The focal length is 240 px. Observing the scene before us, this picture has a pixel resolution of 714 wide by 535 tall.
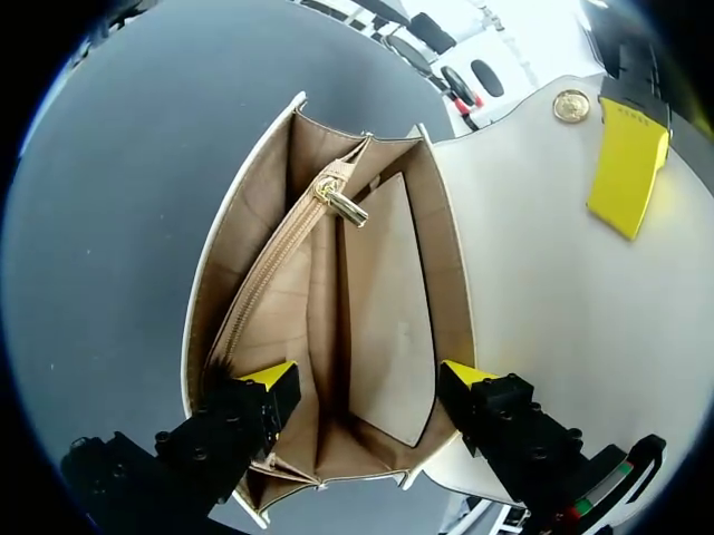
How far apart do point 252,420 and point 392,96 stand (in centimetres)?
44.2

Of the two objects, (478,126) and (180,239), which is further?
(478,126)

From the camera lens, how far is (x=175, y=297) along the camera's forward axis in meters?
0.121

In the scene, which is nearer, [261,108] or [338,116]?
[261,108]

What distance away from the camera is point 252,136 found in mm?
167

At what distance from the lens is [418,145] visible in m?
0.127

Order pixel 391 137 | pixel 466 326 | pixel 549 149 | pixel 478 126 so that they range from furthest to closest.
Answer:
pixel 478 126
pixel 391 137
pixel 466 326
pixel 549 149

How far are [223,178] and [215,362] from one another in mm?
147

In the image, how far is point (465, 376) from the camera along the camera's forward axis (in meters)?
0.089

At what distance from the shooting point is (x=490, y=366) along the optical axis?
0.325 feet

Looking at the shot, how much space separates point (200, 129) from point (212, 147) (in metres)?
0.025

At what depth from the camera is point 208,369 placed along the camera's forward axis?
6.9 cm

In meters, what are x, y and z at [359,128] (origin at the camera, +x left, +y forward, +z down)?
(0.013, 0.254, -0.185)

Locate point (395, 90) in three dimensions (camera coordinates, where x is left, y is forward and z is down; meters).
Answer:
(-0.045, 0.326, -0.334)

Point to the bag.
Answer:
(335,323)

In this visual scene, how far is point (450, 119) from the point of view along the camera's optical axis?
18.05 inches

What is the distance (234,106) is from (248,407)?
242 mm

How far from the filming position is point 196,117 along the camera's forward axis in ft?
0.425
